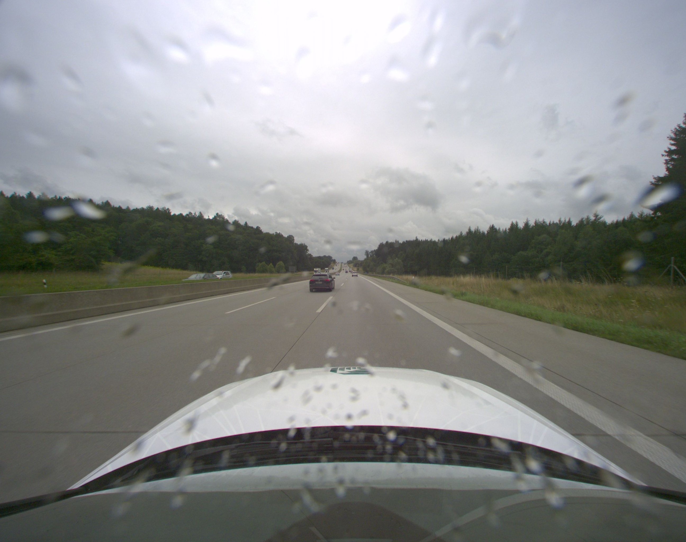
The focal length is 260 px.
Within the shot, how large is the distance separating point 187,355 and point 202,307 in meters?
7.67

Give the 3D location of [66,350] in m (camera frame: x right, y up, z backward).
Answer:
(-5.71, -1.63, -5.22)

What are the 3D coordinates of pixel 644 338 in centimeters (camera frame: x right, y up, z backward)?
(616, -142, -534)

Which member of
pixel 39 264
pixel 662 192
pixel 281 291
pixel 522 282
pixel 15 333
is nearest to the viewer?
pixel 15 333

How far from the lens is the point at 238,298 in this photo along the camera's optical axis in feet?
50.2

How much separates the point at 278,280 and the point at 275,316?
83.5 ft

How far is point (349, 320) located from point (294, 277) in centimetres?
3585

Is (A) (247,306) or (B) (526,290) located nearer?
(A) (247,306)

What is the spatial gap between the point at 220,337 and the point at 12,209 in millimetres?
46533

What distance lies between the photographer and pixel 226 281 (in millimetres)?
19946

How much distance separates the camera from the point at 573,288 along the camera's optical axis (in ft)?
42.3

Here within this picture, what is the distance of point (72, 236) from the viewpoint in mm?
42507

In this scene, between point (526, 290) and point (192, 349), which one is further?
point (526, 290)

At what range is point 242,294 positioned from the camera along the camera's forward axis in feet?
58.9

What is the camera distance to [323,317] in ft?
27.9

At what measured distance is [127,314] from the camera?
385 inches

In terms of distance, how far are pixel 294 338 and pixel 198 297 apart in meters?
13.1

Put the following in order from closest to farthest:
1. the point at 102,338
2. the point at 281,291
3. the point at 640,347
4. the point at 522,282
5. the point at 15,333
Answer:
the point at 640,347
the point at 102,338
the point at 15,333
the point at 522,282
the point at 281,291

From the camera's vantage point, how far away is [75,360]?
4.67 meters

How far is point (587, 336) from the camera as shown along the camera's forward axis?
18.7 feet

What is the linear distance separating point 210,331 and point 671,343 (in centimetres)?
964

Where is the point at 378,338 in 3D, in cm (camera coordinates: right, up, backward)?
(71, -154, -584)

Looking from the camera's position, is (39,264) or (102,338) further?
(39,264)
